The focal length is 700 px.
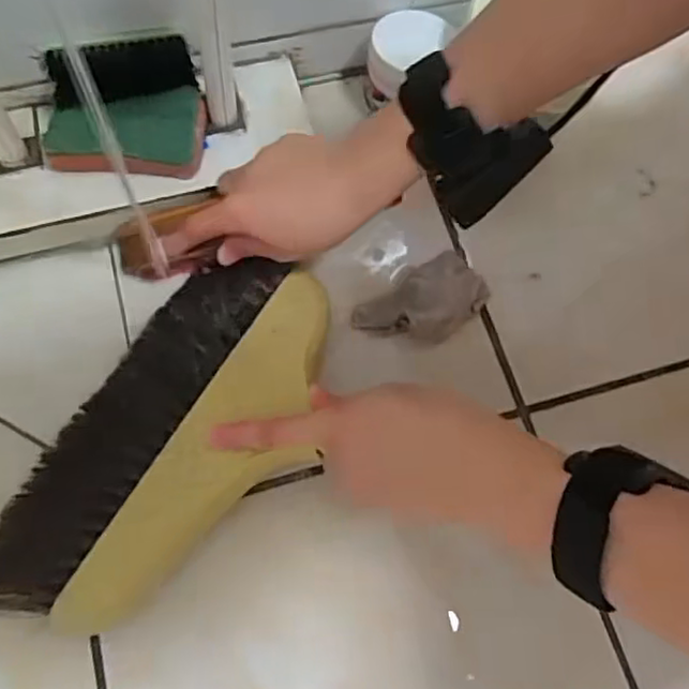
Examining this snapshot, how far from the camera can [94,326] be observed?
50.2 centimetres

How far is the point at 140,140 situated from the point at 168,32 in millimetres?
81

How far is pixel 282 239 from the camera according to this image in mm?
416

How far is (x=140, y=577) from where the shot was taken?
421mm

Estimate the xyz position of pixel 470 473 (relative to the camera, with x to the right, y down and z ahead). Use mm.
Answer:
(65, 65, 373)

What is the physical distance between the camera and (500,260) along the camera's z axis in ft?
1.742

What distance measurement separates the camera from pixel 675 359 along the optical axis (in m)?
0.516

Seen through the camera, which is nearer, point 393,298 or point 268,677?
point 268,677

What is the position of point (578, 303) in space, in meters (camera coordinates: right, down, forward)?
(0.175, -0.034, 0.528)

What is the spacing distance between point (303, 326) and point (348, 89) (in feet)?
0.759

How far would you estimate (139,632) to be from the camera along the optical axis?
419mm

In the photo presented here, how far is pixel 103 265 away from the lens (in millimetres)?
506

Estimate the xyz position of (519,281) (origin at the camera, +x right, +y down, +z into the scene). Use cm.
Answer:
(13.2, -5.1, 53.0)

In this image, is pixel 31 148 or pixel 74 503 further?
pixel 31 148

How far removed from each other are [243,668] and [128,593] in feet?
0.265

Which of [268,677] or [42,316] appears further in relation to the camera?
[42,316]

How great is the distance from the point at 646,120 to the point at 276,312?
37.7 cm

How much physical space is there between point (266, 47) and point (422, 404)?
0.315 m

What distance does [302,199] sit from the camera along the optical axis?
0.402 m

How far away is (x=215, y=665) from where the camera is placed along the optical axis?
0.423m

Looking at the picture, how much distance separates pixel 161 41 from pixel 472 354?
313 millimetres
